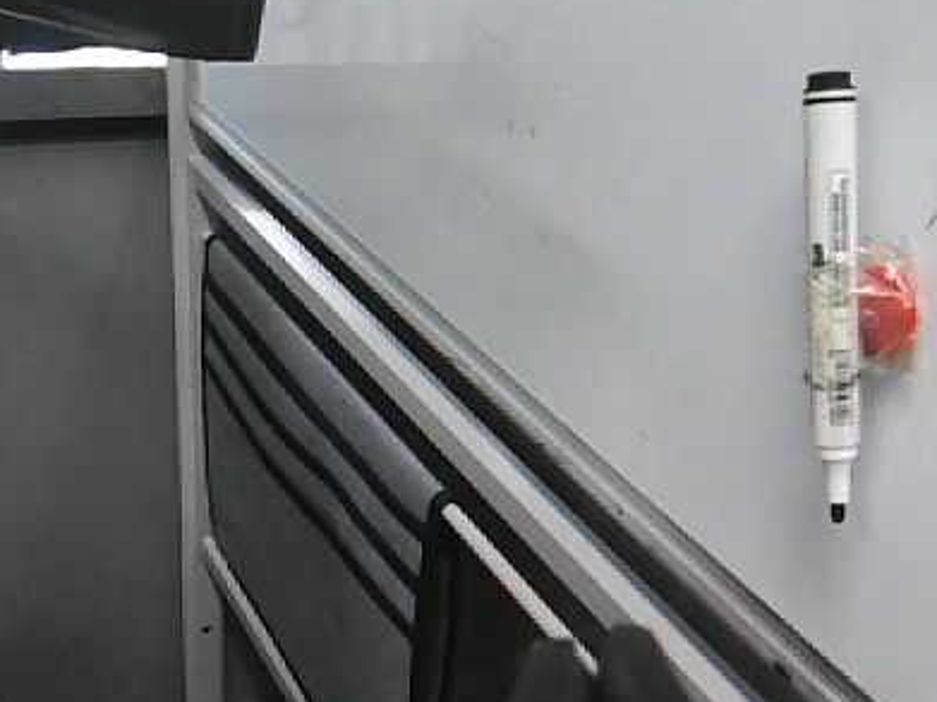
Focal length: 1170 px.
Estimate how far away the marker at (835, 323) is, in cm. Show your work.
True span ≈ 13.7 cm
Endpoints: (829, 72), (840, 520)
Span in the image = √((840 − 829)² + (520 − 72)²) = 448 px
Distance from the camera = focal length × true span ÷ span in the image = 1170 × 13.7 ÷ 448 = 35.8 cm
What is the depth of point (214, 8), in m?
0.290
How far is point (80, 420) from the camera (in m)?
1.026
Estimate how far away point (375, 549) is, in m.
0.734
